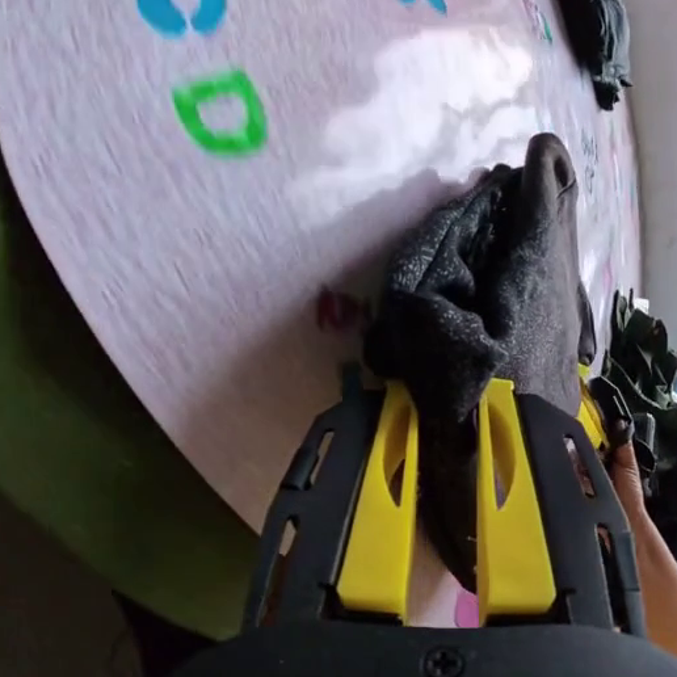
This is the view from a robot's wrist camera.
1. distance camera the spot at pixel x=263, y=169
I need it in mm.
122
2. Checking: how far is the spot at pixel x=280, y=130 from my camera right now, in mm?
124
3. Estimate how far from the lens the spot at pixel x=165, y=133 is. I need it in mm.
98
4. What is the depth value of the spot at pixel x=257, y=289, in mm?
125
5. Range to the spot at pixel x=131, y=276, in mm?
97
6. Let me know the depth of the spot at pixel x=151, y=348. I need it in mm.
102
7. Where along the depth axis is the spot at pixel x=340, y=421, counting from the camera, in mm?
101
